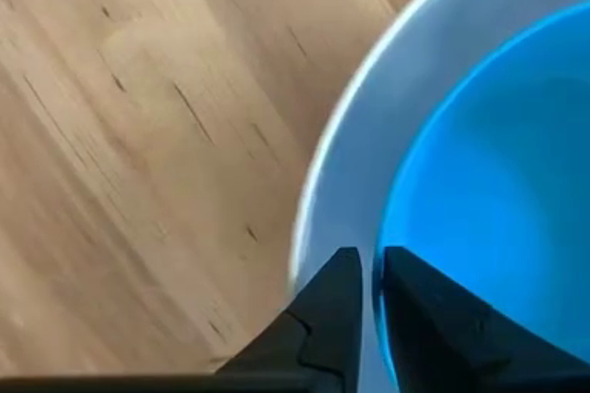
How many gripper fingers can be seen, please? Two
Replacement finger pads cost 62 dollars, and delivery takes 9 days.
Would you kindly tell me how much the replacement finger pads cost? 62 dollars
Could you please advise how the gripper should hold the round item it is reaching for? Gently pinch its rim
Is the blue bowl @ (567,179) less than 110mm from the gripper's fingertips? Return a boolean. true
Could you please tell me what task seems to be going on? Grasping or placing a blue bowl
